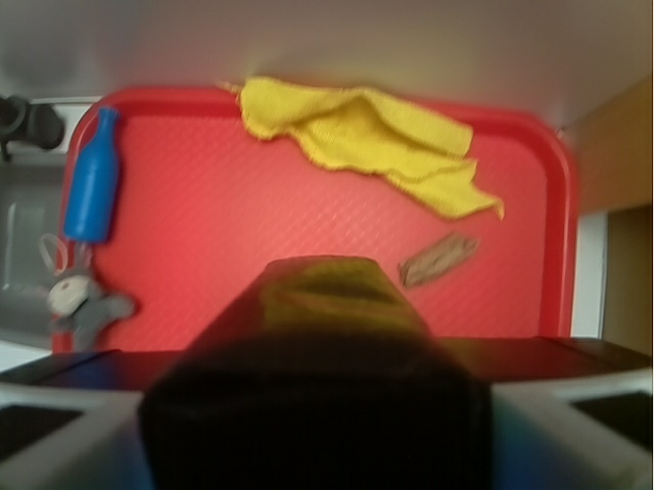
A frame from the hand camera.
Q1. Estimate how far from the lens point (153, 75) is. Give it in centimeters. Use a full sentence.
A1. The z-distance from the camera to point (153, 75) is 24.7 cm.

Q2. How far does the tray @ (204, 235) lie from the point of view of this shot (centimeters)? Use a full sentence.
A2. The depth of the tray @ (204, 235) is 26.9 cm.

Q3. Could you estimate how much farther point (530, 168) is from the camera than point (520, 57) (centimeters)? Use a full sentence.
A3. Depth-wise, point (530, 168) exceeds point (520, 57) by 7.1 cm.

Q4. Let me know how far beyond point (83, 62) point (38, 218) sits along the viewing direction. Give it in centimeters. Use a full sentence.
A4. The distance from the camera to point (38, 218) minus the distance to point (83, 62) comes out to 4.3 cm.

